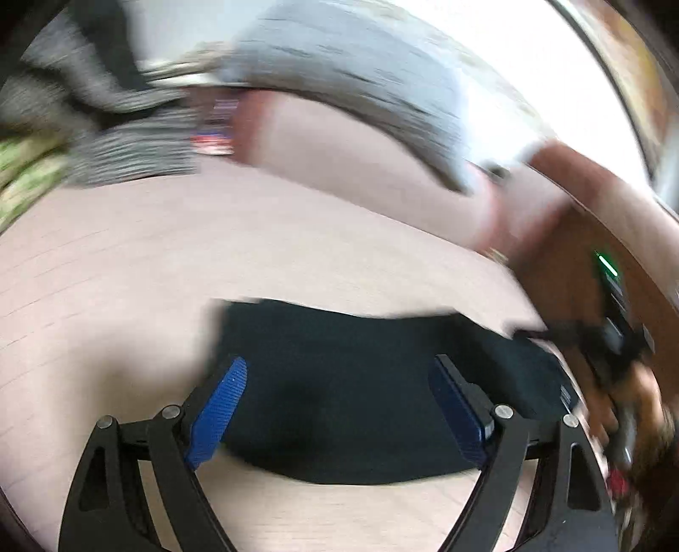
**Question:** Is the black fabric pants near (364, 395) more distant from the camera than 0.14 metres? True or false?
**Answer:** True

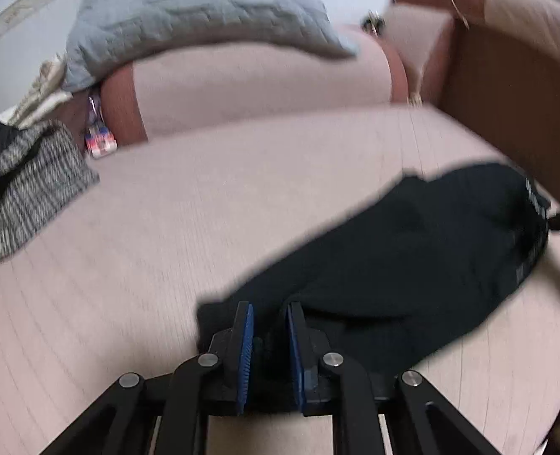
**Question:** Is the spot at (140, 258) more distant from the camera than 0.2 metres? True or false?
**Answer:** True

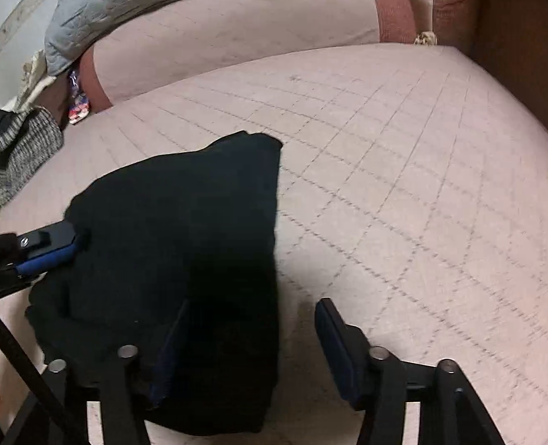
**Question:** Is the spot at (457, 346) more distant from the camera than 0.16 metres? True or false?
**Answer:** False

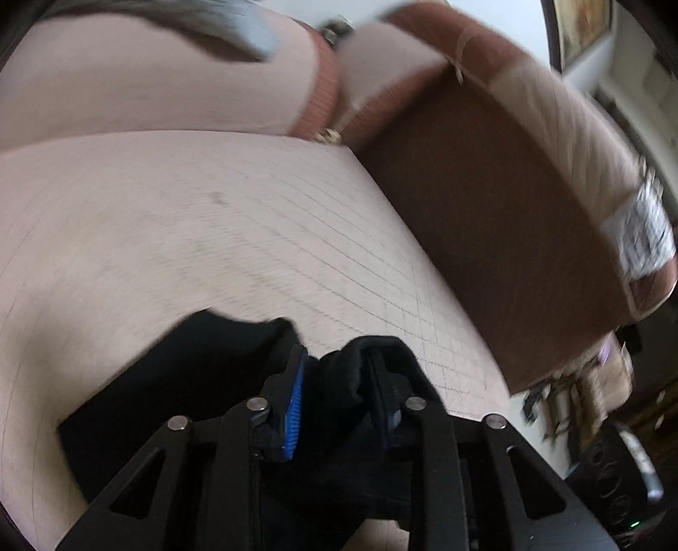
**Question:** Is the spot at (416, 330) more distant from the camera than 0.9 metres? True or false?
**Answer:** False

